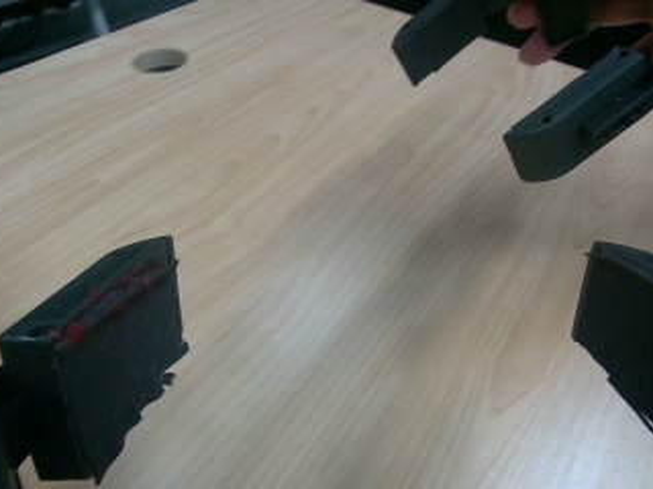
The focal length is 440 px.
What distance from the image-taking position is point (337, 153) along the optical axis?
329mm

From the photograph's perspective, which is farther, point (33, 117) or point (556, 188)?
point (33, 117)

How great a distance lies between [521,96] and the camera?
39.1 centimetres

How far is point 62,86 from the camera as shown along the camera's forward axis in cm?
38.8

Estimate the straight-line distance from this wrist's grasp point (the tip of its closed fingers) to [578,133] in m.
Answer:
0.073

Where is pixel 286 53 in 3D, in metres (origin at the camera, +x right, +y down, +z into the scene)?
(-0.039, -0.187, 0.435)

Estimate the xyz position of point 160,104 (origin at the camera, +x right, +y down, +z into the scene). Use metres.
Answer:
(-0.138, -0.116, 0.370)

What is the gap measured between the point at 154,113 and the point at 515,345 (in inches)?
12.46

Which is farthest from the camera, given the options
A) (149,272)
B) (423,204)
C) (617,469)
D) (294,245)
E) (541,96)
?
(541,96)

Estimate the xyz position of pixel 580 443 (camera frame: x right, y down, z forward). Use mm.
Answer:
(113, 88, 192)

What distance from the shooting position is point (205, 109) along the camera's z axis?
0.366m

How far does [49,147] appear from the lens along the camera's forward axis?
330mm

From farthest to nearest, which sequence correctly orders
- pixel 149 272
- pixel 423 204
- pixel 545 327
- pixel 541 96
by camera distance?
pixel 541 96, pixel 423 204, pixel 545 327, pixel 149 272

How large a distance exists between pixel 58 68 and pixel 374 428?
42.1 cm

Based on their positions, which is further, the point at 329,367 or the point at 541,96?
the point at 541,96

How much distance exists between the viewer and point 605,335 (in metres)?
0.080

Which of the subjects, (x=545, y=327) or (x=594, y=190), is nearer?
(x=545, y=327)

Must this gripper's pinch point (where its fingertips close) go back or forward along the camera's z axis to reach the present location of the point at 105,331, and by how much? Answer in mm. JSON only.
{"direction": "back", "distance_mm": 45}

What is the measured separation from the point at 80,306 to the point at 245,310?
6.83 inches

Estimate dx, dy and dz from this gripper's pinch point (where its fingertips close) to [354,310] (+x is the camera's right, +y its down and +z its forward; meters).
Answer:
(0.003, 0.028, 0.125)

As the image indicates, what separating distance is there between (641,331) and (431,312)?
0.548ft

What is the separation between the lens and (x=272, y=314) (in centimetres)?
23.6

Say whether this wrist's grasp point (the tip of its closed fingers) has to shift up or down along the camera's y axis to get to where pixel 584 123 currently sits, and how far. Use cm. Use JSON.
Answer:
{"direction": "up", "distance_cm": 4.2}

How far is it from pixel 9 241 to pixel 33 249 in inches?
0.74

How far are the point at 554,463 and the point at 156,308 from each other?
0.607 feet

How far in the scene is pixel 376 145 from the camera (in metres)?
0.338

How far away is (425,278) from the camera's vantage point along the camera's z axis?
9.96 inches
